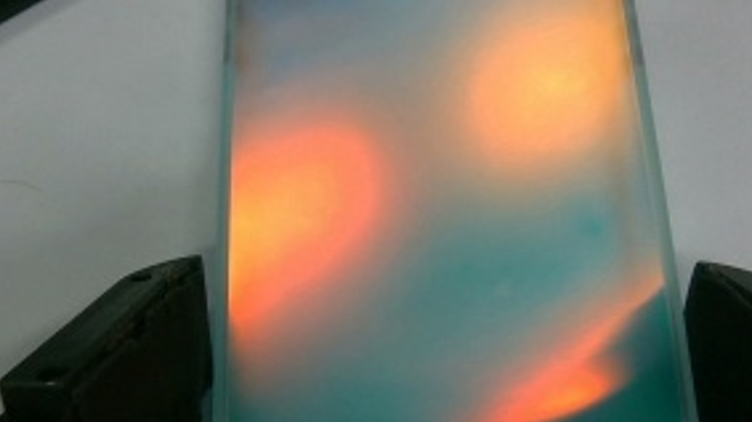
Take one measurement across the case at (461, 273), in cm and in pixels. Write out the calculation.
True span ≈ 6.6 cm
Edges: (227, 273), (673, 273)
Span in the image = 673 - 227 = 446 px
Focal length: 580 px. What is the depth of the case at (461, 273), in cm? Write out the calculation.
Depth = focal length × true span / span in the image = 580 × 6.6 / 446 = 8.6 cm
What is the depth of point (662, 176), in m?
0.102
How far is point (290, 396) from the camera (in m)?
0.079
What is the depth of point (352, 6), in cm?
9.3
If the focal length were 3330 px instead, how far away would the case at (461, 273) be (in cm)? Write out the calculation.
Depth = focal length × true span / span in the image = 3330 × 6.6 / 446 = 49.3 cm
